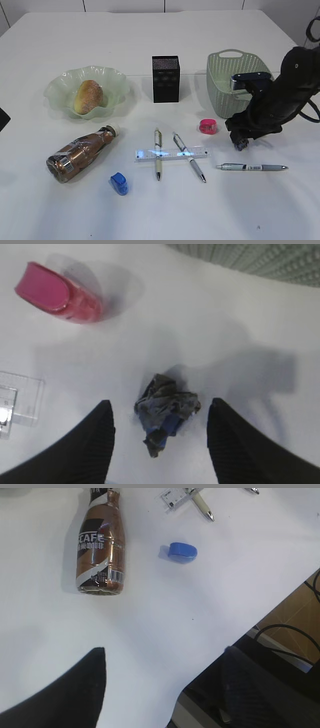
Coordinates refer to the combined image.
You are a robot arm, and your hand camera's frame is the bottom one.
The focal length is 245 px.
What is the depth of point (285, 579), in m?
0.405
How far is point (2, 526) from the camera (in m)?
0.325
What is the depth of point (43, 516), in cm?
33.6
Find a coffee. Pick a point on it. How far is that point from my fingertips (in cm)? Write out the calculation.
Where the fingertips would meet: at (165, 664), depth ≈ 12.0 cm
Coffee: at (100, 548), depth ≈ 29.1 cm
Ahead = object depth − fingertip depth = 29.1 − 12.0 = 17.1 cm
Right of the fingertips ≈ -7.3 cm
Down from the fingertips ≈ -9.2 cm
Straight-line distance = √(ahead² + right² + down²) = √(17.1² + (-7.3)² + (-9.2)²) = 20.7 cm
